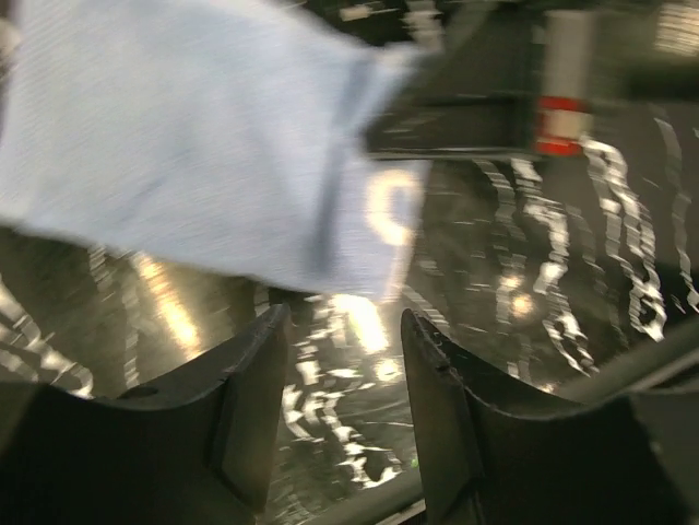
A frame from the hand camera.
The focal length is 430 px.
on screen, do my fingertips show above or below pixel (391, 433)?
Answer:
above
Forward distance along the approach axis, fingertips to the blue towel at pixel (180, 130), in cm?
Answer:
9.0 centimeters
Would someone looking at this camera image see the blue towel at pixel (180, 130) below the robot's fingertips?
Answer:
no
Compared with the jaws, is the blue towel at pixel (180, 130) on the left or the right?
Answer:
left
